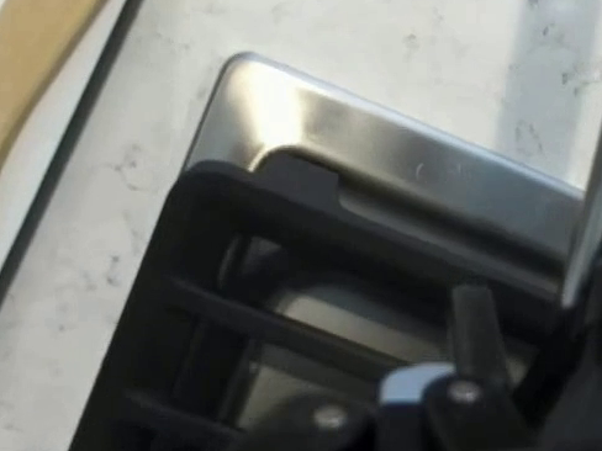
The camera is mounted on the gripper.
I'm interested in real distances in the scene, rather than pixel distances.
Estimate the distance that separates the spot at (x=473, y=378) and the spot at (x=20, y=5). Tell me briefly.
The spot at (x=473, y=378) and the spot at (x=20, y=5) are 21.2cm apart.
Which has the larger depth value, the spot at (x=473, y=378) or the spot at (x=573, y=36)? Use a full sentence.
Comparing the spot at (x=573, y=36) and the spot at (x=473, y=378), the more distant object is the spot at (x=573, y=36).
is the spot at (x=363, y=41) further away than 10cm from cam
Yes.
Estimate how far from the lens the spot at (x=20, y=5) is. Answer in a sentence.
The distance from the camera to the spot at (x=20, y=5) comes out to 28.7cm.
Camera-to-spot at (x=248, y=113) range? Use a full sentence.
The distance from the camera to the spot at (x=248, y=113) is 29.4cm.
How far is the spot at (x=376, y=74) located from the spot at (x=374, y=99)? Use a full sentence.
The Euclidean distance from the spot at (x=376, y=74) to the spot at (x=374, y=99) measures 0.8cm.
